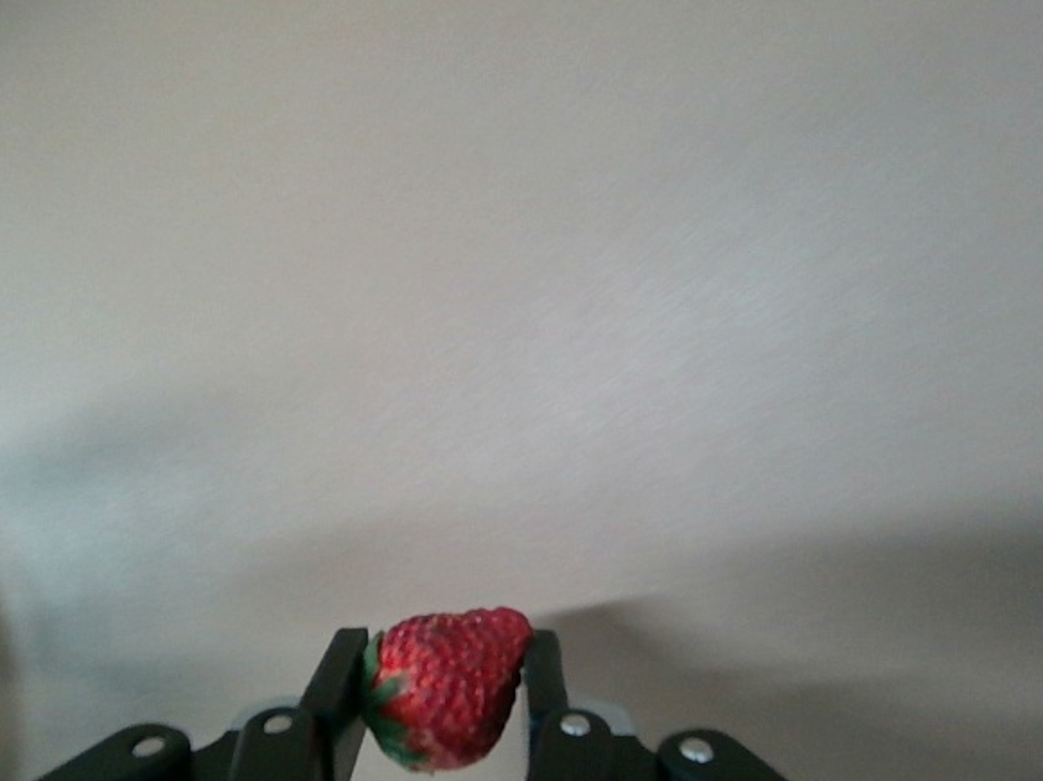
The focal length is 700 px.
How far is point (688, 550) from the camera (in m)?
0.178
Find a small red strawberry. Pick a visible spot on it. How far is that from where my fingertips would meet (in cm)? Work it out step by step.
Where the fingertips would meet: pixel (448, 670), depth ≈ 16.4 cm
Small red strawberry: pixel (440, 674), depth ≈ 13.9 cm
Forward = object depth - fingertip depth = 13.9 - 16.4 = -2.5 cm
Right of the fingertips ≈ 0.0 cm
Down from the fingertips ≈ -0.8 cm
Straight-line distance = √(forward² + right² + down²) = √((-2.5)² + 0.0² + (-0.8)²) = 2.6 cm
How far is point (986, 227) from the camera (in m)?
0.152
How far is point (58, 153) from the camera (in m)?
0.298
